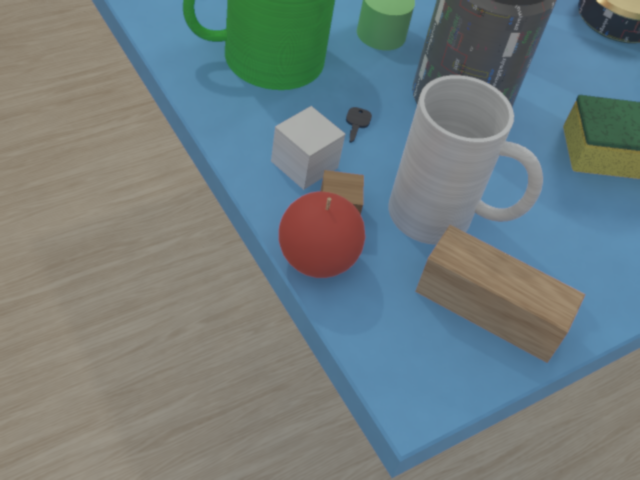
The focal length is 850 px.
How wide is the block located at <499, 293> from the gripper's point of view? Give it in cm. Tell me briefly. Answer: 5.3 cm
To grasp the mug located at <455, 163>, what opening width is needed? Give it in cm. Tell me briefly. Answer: 9.8 cm, roughly.
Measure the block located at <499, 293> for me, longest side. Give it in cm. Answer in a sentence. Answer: That's around 10.3 cm.
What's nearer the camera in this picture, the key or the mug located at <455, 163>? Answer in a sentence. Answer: The closer one is the mug.
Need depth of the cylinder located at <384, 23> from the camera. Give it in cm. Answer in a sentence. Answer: That's 75.0 cm.
